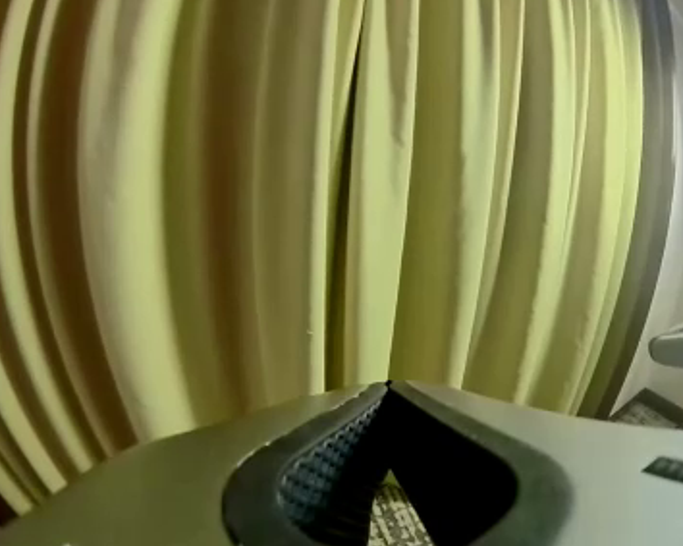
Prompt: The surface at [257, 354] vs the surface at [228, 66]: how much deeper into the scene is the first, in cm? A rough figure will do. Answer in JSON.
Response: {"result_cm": 17}

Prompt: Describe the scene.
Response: Long yellow-green fabric hangs in deep vertical folds across most of the view, curved by the wide-angle lens. In the foreground is part of a gripper, with dark edges around an opening and a blue textured pad inside. A pale wall shows at the right edge, and a patterned floor is glimpsed below.

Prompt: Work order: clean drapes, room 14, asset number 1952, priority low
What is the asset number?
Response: The asset number is 1952.

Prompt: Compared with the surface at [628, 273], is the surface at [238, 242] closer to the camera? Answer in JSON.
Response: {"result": true}

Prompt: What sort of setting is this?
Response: Indoors, in a room

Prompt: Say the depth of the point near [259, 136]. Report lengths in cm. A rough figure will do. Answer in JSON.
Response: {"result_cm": 50}

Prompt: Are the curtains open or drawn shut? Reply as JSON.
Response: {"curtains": "drawn shut"}

